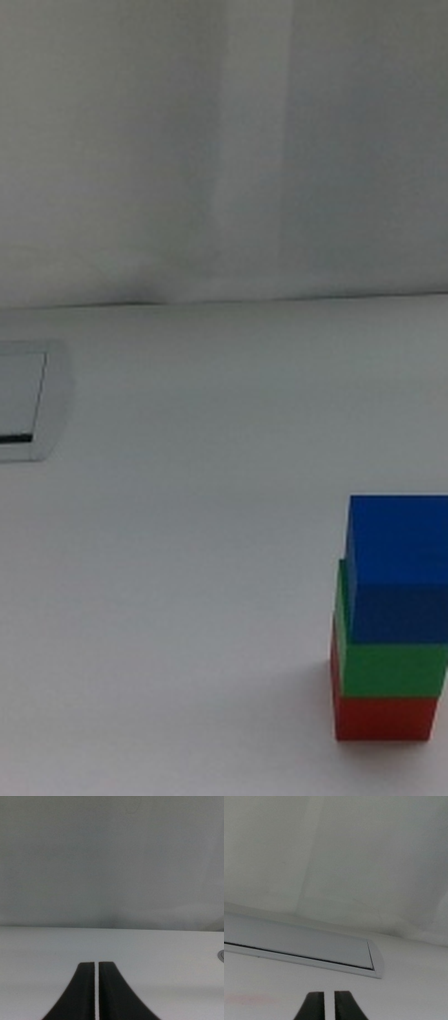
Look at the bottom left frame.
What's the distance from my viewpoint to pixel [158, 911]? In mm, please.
619mm
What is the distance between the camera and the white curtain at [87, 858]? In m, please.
0.56m
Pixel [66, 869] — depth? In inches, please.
22in
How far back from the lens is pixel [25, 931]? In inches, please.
23in
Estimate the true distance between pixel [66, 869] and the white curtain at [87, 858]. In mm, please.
48mm
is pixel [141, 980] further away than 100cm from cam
no
